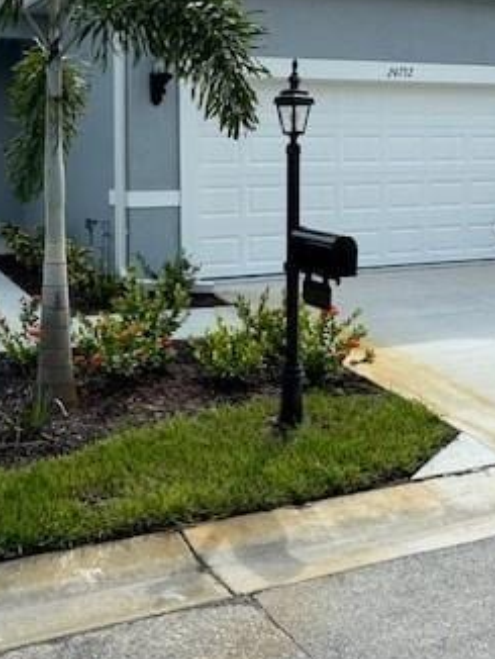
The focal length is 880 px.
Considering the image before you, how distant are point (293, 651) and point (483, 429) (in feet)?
8.51

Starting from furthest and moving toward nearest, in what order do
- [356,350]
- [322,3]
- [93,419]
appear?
[322,3] → [356,350] → [93,419]

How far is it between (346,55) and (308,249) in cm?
529

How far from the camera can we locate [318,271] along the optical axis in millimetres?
4702

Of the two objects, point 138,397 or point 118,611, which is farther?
point 138,397

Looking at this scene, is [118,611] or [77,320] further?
[77,320]

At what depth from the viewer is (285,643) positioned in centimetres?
326

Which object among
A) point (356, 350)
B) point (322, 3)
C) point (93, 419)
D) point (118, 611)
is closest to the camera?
point (118, 611)

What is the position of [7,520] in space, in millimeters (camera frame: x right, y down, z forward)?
(-1056, 831, 3929)

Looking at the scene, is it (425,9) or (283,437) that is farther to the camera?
(425,9)

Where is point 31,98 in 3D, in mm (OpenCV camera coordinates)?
(-1410, -1506, 5573)

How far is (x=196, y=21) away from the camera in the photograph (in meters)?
4.71

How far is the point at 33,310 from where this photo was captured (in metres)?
6.21

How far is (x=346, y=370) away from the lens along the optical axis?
620 cm

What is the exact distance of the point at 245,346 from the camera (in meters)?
5.86

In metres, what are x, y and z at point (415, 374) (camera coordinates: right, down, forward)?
(1.18, 0.31, 6.40)

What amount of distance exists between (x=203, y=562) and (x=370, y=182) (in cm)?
689

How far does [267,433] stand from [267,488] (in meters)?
0.65

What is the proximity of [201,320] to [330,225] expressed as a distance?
269 cm

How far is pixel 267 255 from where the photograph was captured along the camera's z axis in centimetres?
962

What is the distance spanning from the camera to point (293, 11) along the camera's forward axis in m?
8.96

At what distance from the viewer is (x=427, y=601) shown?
11.7 feet

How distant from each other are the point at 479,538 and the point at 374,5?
6.88m
